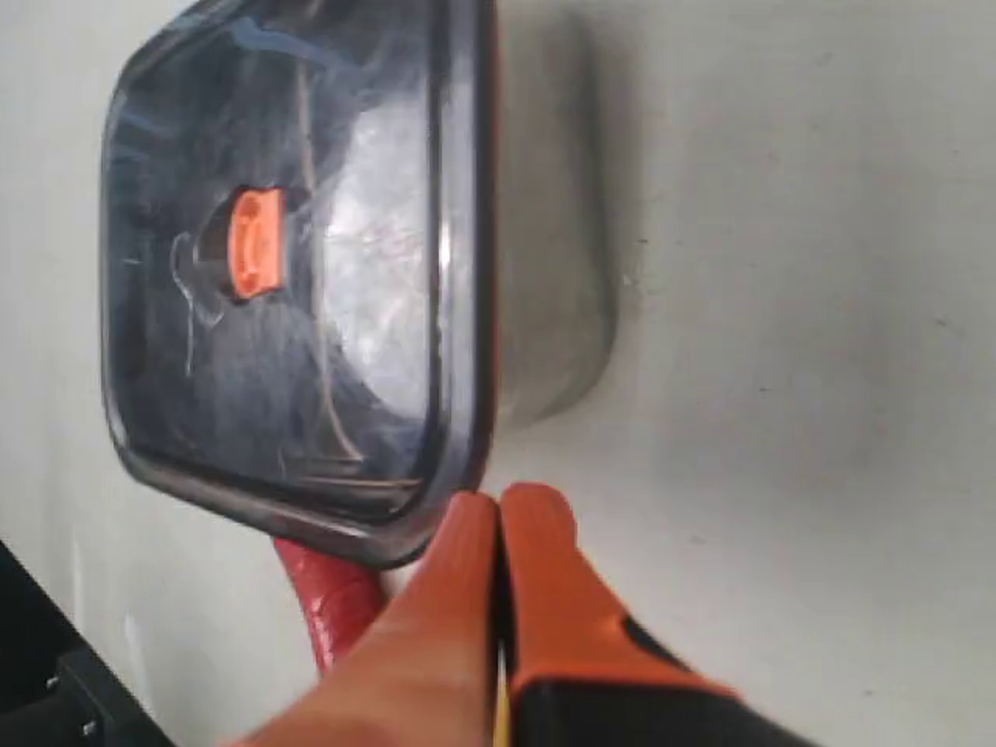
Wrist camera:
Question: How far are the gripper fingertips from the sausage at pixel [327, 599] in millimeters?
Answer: 193

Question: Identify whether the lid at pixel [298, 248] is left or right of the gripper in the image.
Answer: left

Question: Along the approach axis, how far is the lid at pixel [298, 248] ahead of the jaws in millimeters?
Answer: 78

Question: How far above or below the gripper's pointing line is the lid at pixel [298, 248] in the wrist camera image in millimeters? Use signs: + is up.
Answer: 30

